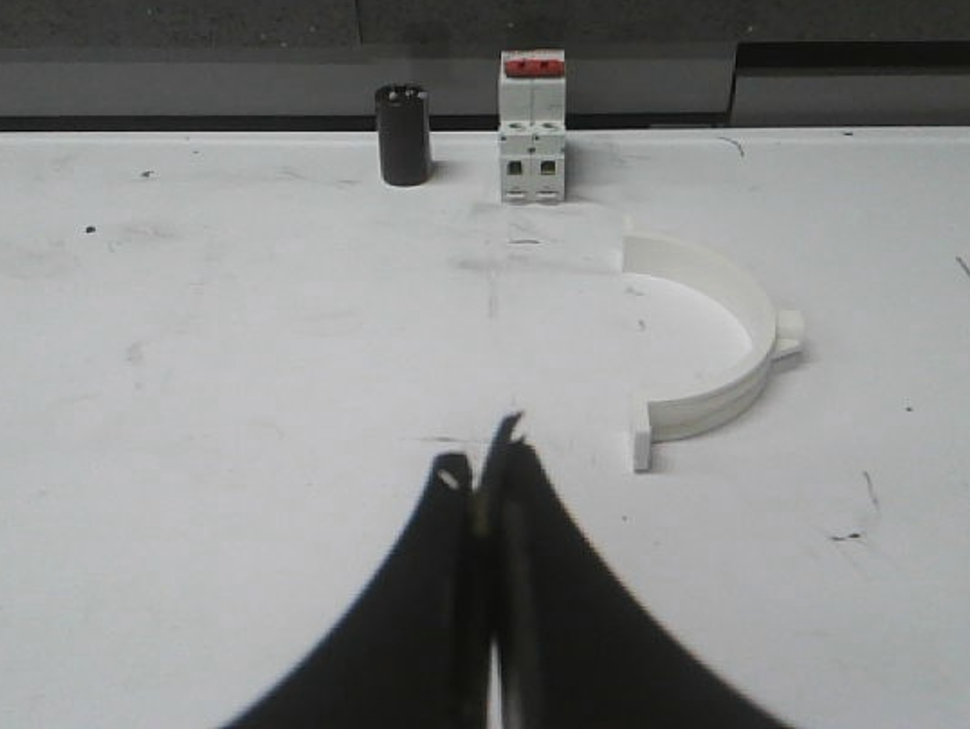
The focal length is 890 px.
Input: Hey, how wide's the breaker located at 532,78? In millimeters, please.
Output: 34
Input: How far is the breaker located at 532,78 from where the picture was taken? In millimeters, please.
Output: 465
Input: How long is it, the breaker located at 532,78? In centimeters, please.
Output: 7.9
